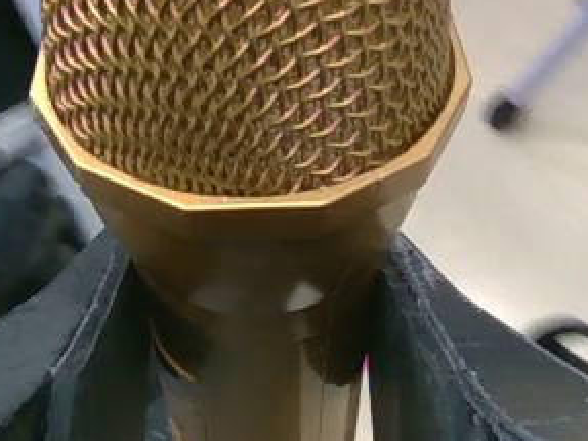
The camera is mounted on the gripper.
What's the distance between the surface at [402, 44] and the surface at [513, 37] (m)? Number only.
0.542
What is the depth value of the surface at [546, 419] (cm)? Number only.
7.3
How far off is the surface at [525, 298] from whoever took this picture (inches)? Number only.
19.8
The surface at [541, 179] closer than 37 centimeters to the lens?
no
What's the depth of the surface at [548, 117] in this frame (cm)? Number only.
55.8
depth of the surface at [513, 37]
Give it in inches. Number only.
23.7
